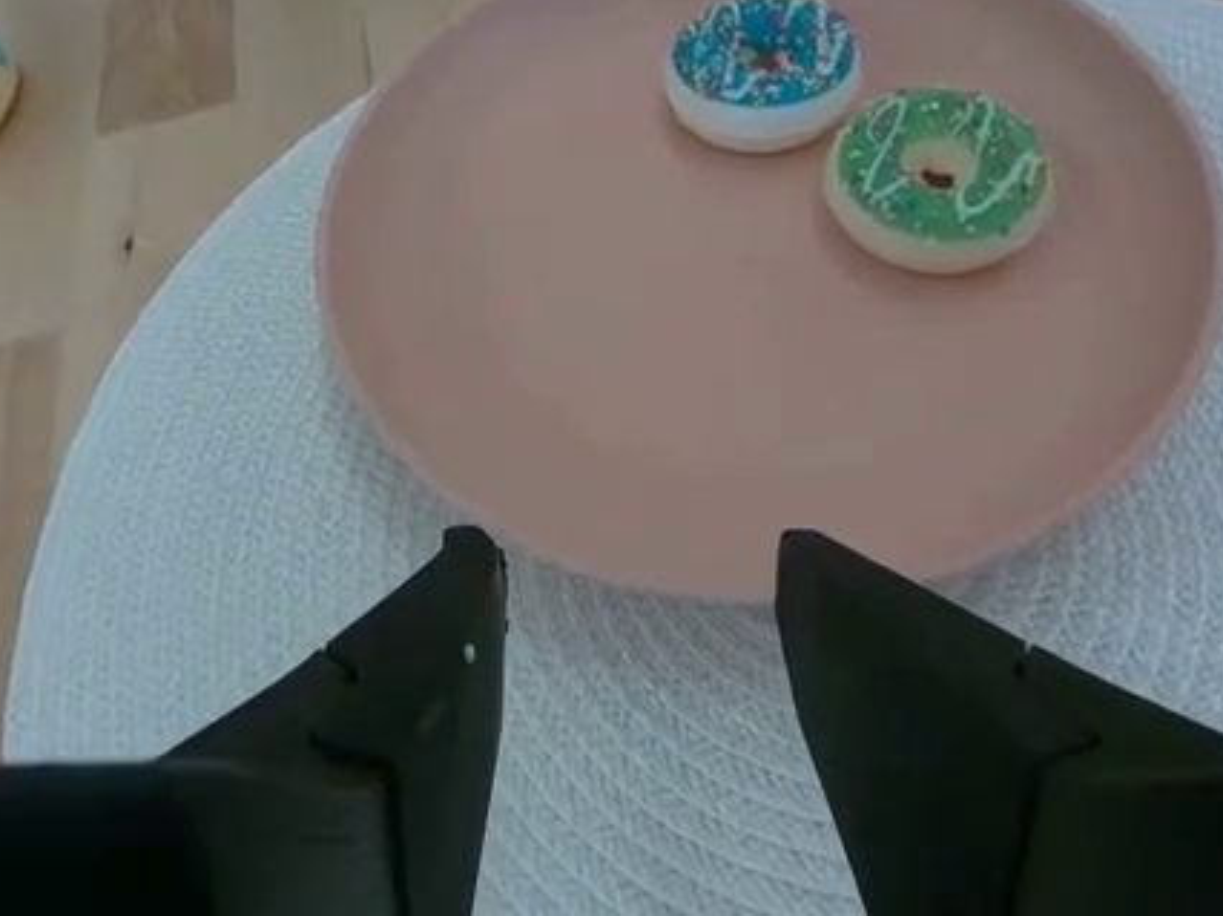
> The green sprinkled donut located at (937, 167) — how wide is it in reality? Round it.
2 inches.
